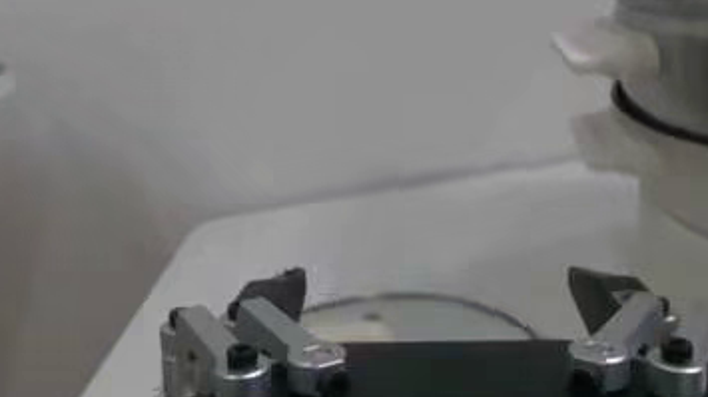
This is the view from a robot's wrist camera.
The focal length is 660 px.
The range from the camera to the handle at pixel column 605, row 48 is 36 centimeters.
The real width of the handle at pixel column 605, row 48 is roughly 6 centimeters.
